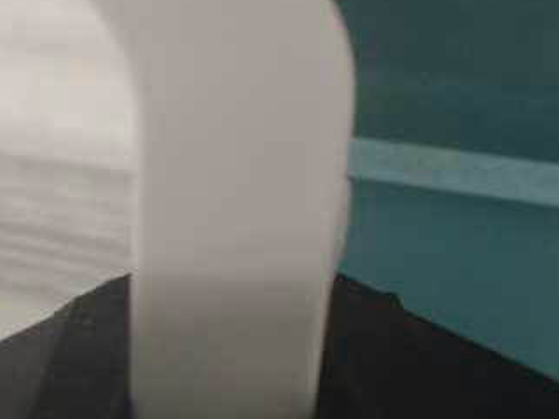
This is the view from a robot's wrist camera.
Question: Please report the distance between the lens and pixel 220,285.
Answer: approximately 10.7 cm

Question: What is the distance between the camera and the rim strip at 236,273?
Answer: approximately 10.7 cm

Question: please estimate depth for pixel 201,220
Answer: approximately 10.5 cm

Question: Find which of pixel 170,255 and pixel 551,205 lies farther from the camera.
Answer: pixel 551,205

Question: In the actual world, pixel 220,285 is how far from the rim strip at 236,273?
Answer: approximately 0.2 cm

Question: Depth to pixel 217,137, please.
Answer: approximately 10.1 cm

